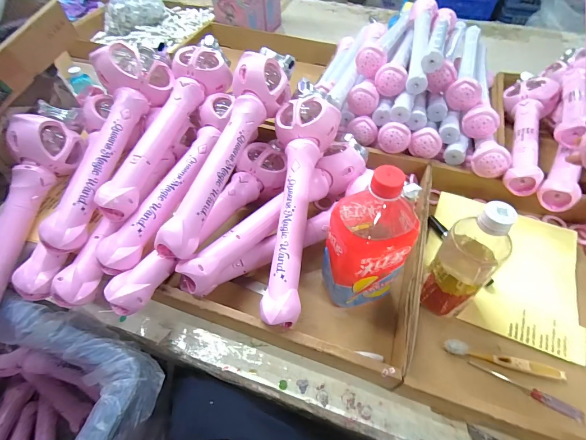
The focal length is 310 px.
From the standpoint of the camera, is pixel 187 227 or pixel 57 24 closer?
pixel 187 227

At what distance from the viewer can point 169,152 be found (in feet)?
1.664

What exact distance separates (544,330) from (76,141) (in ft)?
2.360

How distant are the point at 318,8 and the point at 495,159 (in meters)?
0.877

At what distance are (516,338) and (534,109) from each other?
1.469 ft

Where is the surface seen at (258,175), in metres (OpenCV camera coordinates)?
(-0.056, -0.073, 0.511)

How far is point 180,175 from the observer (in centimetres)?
45.2

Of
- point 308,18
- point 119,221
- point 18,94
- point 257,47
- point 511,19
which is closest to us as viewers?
point 119,221

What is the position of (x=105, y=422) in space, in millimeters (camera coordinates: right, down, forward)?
(-201, 217, 337)

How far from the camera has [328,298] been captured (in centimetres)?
45.0

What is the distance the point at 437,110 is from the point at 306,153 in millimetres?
279

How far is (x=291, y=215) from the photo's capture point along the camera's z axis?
0.414 meters

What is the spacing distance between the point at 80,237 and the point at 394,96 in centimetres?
53.8

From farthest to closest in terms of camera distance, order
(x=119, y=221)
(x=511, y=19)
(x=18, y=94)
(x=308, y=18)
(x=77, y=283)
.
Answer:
1. (x=511, y=19)
2. (x=308, y=18)
3. (x=18, y=94)
4. (x=119, y=221)
5. (x=77, y=283)

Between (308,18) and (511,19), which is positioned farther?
(511,19)

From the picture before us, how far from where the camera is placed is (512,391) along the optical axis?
37.6cm

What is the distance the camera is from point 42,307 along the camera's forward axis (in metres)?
0.417

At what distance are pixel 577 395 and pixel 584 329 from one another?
8.4 cm

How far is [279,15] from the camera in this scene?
0.968 meters

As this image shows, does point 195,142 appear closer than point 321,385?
No

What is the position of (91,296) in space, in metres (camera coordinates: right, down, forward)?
(-0.245, 0.093, 0.380)

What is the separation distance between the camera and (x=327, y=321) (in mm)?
427

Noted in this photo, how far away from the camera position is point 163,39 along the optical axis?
0.916m
